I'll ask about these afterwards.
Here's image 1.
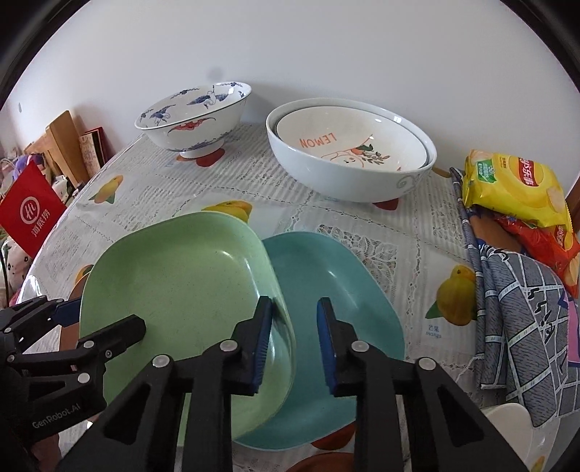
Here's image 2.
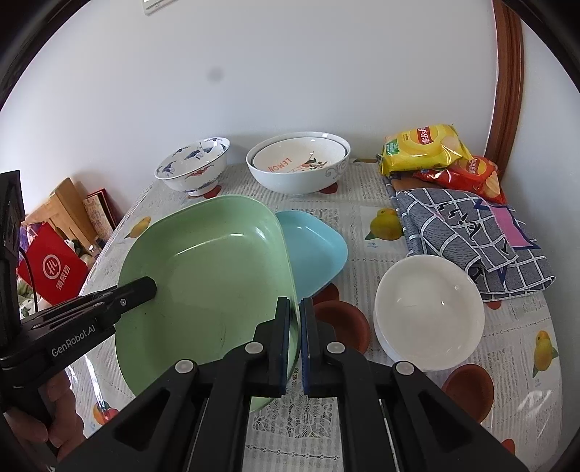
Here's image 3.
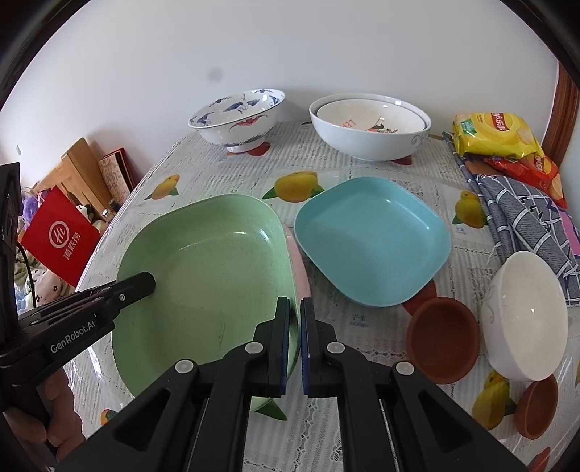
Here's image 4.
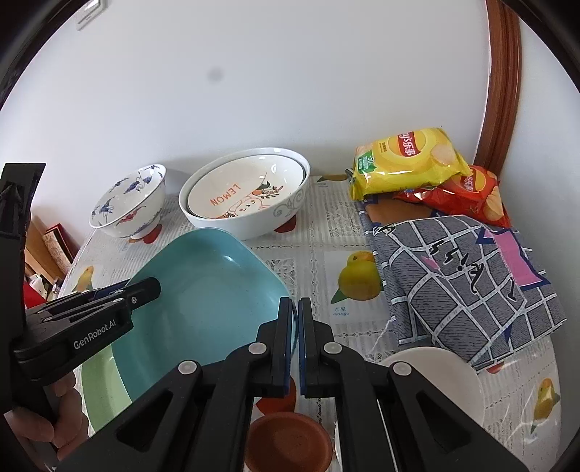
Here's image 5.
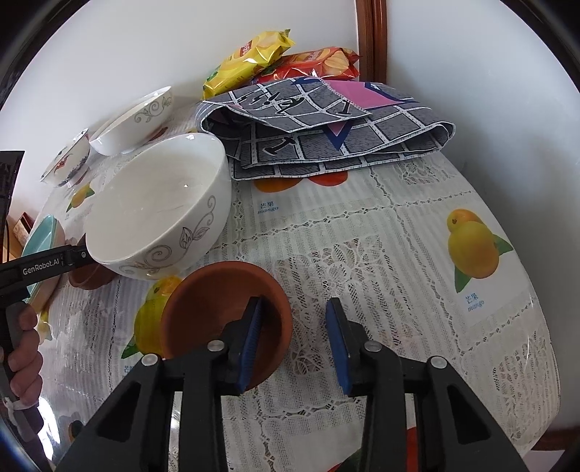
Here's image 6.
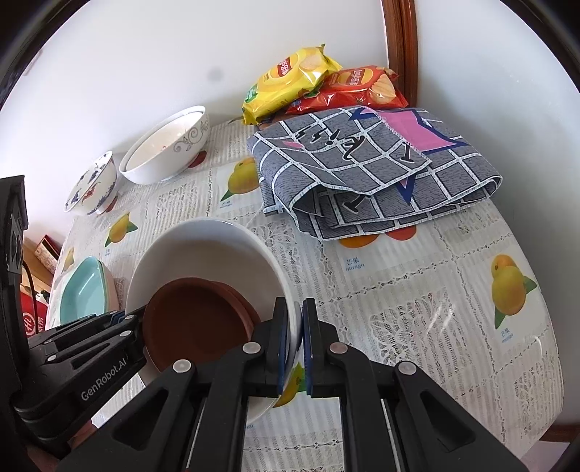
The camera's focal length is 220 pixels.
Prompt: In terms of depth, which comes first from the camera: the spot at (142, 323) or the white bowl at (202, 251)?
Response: The spot at (142, 323)

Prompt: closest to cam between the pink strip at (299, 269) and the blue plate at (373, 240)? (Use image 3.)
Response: The pink strip

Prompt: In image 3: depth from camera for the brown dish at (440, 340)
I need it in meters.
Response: About 0.147m

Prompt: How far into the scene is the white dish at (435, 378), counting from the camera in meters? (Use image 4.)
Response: About 0.131m

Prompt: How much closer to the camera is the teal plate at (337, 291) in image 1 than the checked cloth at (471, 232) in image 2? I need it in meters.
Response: 0.085m

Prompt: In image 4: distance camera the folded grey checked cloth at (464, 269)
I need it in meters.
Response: About 0.202m

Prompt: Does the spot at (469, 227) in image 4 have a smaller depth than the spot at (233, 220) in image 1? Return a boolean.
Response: False

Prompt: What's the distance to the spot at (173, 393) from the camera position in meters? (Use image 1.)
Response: About 0.056m

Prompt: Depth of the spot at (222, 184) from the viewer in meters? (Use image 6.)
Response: About 0.294m

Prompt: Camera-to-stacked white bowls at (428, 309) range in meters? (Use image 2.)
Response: About 0.210m

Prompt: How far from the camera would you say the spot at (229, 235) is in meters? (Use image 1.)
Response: About 0.148m

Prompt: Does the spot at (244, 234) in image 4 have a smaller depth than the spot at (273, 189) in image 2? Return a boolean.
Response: True

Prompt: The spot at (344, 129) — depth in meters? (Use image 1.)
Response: About 0.286m

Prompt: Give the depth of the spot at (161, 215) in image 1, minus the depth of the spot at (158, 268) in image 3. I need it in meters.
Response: 0.058m

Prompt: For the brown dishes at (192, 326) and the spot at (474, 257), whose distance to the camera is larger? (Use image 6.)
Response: The spot at (474, 257)

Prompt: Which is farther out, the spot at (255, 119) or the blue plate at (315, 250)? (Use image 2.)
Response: The spot at (255, 119)

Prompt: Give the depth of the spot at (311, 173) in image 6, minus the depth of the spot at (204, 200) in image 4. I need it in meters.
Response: -0.164m

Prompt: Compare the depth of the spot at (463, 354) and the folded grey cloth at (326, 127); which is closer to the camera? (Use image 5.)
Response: The spot at (463, 354)

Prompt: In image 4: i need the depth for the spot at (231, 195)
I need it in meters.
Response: About 0.369m

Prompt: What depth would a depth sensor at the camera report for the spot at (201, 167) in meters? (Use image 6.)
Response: About 0.336m

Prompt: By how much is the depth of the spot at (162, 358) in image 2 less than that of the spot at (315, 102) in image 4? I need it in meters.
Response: 0.201m

